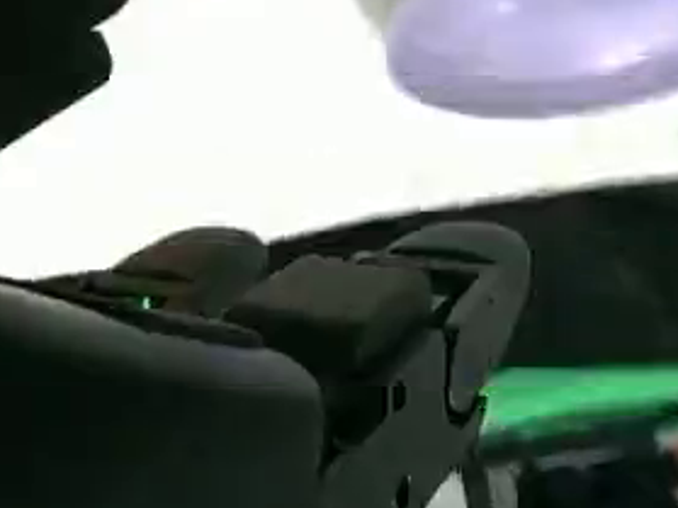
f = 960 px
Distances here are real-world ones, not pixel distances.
distance between point (127,74) and point (671,246)	28 inches
distance between point (671,117) and point (652,278)	17 inches
distance between point (253,149) and point (628,59)	7 inches
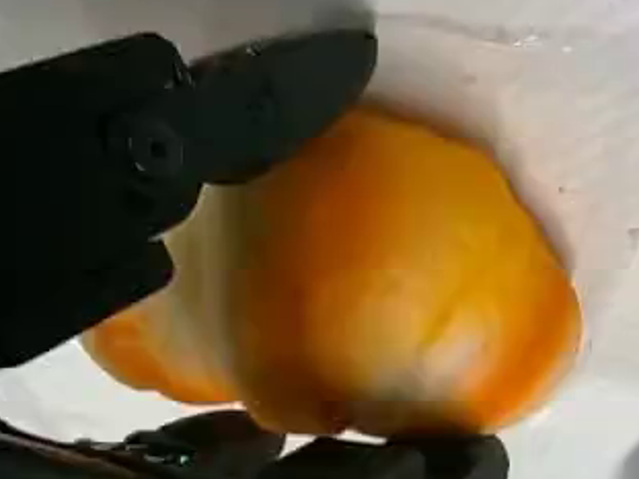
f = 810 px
distance between point (387,144) and point (557,249)	2 inches
